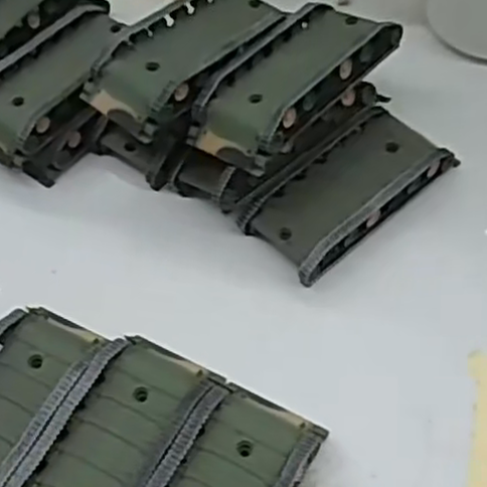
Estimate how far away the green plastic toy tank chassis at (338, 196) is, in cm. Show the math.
Edge pixels: (276, 249), (419, 133)
Physical size: about 8.1 cm
Size in pixels = sqrt((419 - 276)^2 + (249 - 133)^2) = 184 px
Focal length: about 750 px
Distance = focal length * physical size / size in pixels = 750 * 8.1 / 184 = 33.0 cm
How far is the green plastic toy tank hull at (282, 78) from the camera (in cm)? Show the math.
Edge pixels: (208, 154), (355, 15)
Physical size: about 8.6 cm
Size in pixels = sqrt((355 - 208)^2 + (154 - 15)^2) = 202 px
Distance = focal length * physical size / size in pixels = 750 * 8.6 / 202 = 31.9 cm
